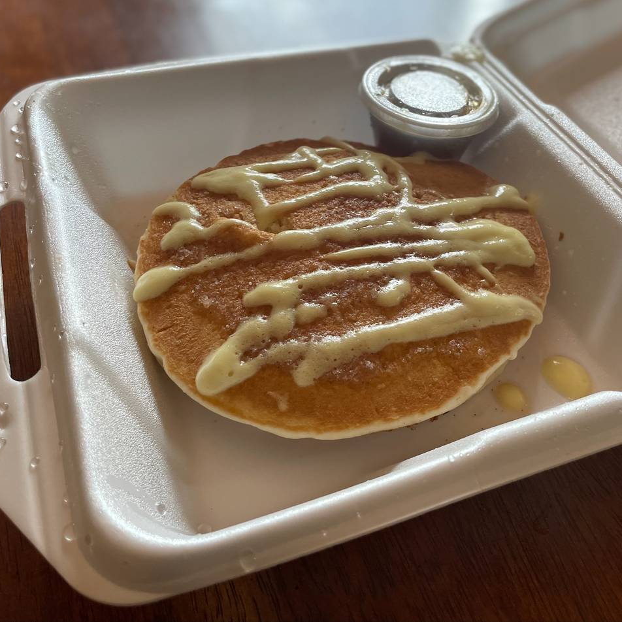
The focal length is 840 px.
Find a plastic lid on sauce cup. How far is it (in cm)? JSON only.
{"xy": [429, 97], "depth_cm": 36.4}
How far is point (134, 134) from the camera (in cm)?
35.5
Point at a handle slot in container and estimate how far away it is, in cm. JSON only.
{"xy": [18, 294], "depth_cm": 32.3}
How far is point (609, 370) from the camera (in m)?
0.316
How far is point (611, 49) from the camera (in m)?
0.401
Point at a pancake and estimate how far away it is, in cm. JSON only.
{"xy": [337, 285], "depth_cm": 29.8}
